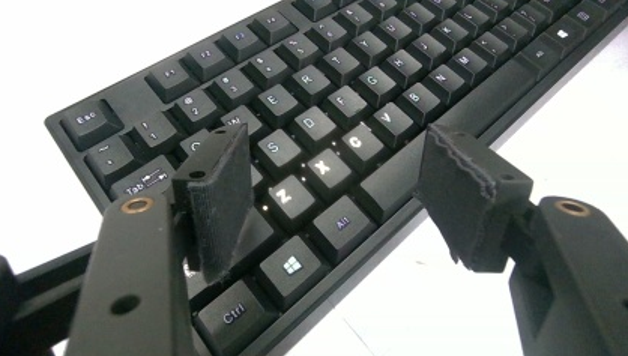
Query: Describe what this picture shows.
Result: A black computer keyboard lies on a white surface, seen between the two dark fingers of a gripper.
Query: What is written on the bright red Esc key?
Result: The Esc key is black, not red, and it reads "Esc".
Query: Work out how far the keyboard at (349, 111) is from the camera's viewpoint. Roughly is fine.
Result: Roughly 139 mm.
Query: Is the spot at pixel (233, 335) nearer the camera than the spot at pixel (585, 56), or is it the reverse?
Result: The spot at pixel (233, 335).
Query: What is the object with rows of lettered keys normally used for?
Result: Typing on a computer
